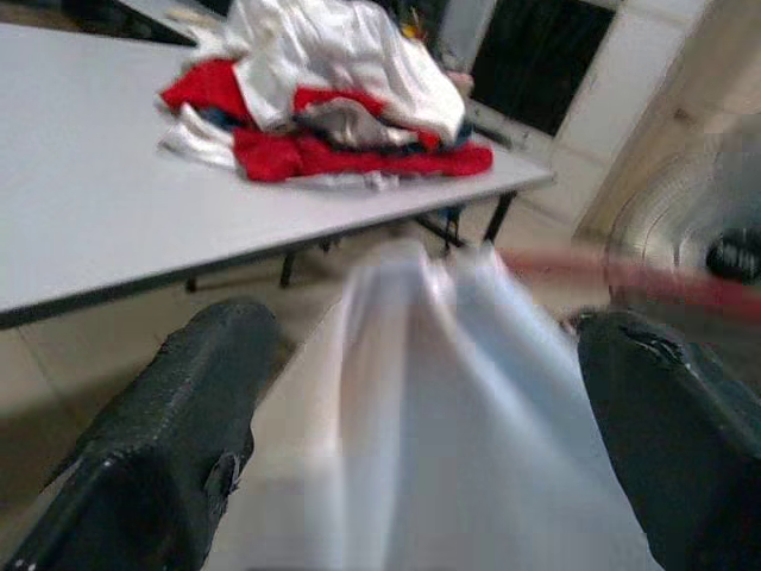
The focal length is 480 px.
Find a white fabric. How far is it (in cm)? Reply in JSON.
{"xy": [337, 44], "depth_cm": 63.1}
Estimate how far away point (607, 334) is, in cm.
8.8
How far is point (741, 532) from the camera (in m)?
0.061
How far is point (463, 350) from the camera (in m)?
0.133
